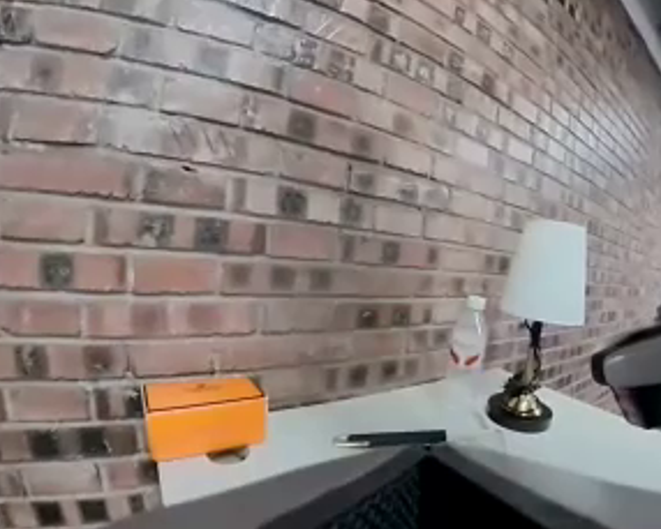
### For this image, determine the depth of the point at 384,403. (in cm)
I'd say 62 cm.

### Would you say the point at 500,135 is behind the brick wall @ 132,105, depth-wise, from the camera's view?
Yes.

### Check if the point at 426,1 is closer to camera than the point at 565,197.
Yes.

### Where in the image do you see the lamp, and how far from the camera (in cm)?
546,278, 49 cm

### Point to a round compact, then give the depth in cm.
I can't find the round compact in this picture.

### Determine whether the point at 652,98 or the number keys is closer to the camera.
I can't find the number keys in this picture.

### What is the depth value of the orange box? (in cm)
It's 42 cm away.

